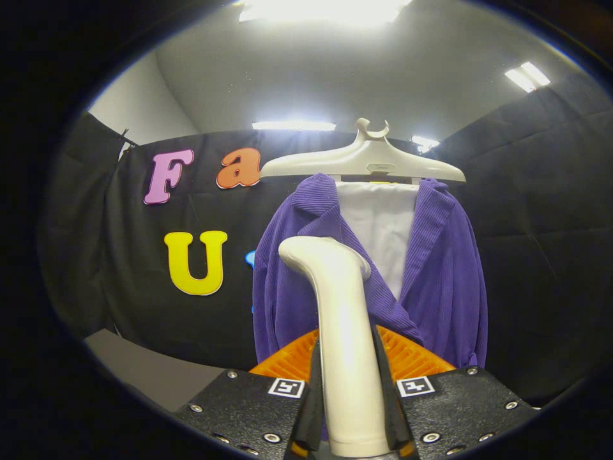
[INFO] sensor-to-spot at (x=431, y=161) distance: 13.2 in
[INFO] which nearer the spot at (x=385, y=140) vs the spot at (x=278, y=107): the spot at (x=385, y=140)
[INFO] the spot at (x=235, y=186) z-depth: 35.9 in
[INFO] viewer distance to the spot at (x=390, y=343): 3.8 in
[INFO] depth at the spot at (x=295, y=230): 10.8 in
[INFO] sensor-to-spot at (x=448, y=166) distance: 13.1 in
